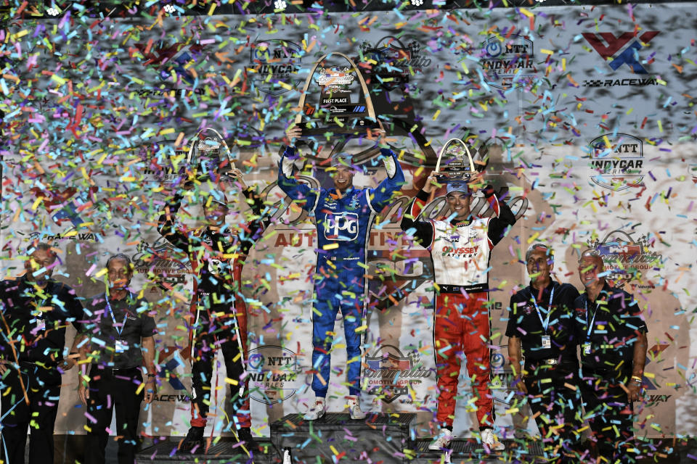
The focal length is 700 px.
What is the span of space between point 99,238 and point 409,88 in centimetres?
293

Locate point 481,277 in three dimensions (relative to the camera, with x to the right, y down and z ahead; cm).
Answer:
(98, 34, 514)

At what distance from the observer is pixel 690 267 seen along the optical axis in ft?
18.2

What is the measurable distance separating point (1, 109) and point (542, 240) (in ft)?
15.6

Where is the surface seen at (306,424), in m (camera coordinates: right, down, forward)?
(-0.30, 1.35, 4.89)

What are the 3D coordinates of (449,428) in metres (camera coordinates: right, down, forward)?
(0.73, 1.41, 4.99)

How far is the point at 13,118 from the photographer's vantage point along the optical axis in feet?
19.9

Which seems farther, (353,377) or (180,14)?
(180,14)

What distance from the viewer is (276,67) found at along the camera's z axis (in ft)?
19.5

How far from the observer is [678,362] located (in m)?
5.48

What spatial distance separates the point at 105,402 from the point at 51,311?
821 millimetres

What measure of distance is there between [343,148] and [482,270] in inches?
62.2

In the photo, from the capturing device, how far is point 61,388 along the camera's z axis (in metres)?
5.90

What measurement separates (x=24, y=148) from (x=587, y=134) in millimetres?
4777

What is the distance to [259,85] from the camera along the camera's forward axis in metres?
5.91

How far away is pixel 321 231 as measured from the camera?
17.5 feet

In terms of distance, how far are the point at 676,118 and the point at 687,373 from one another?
2039mm

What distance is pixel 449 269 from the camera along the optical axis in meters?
5.16

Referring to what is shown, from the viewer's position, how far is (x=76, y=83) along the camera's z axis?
6031 mm
